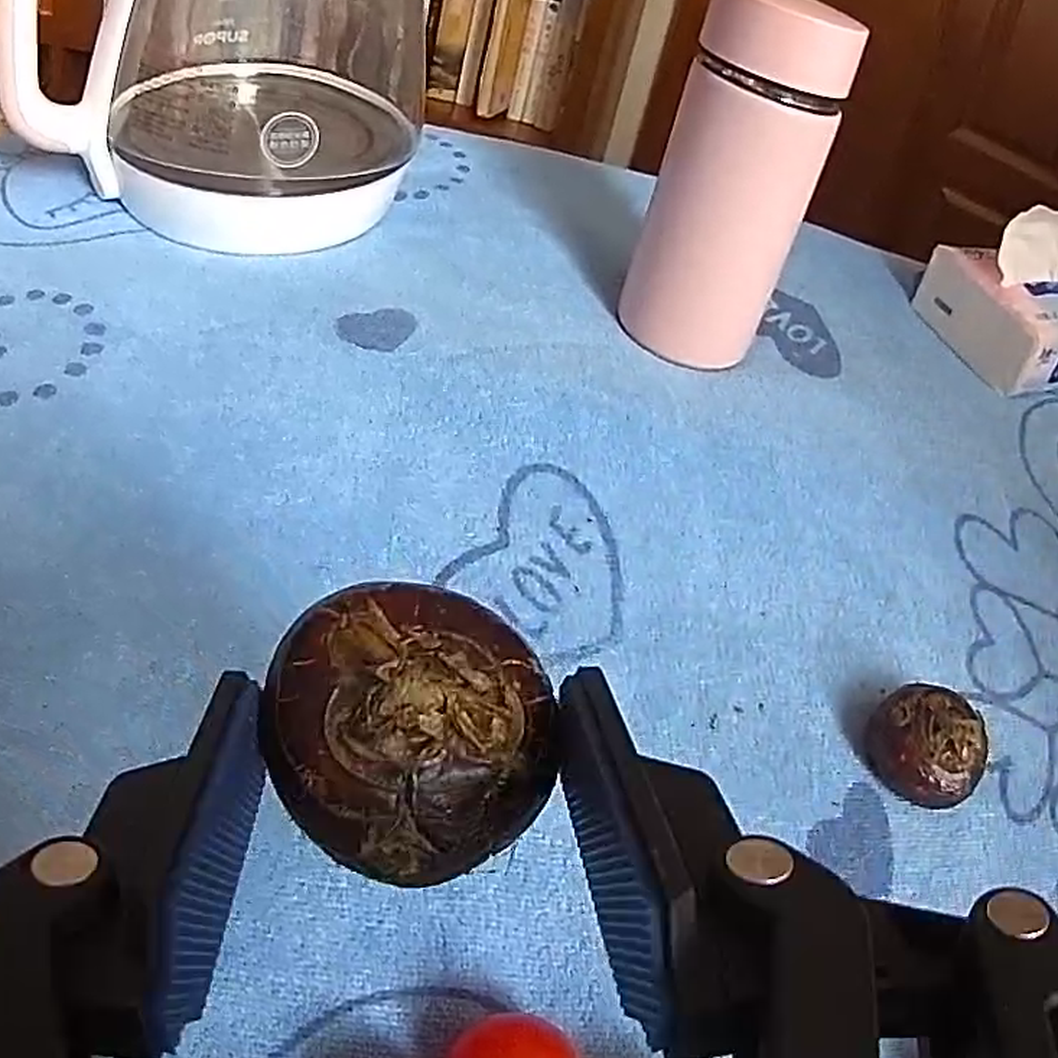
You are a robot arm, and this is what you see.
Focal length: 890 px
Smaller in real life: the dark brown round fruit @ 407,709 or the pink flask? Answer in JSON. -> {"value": "dark brown round fruit"}
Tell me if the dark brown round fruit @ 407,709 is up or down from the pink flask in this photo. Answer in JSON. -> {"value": "down"}
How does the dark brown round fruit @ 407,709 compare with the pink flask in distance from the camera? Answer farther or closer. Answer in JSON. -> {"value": "closer"}
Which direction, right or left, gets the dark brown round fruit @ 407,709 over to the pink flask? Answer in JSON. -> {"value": "right"}
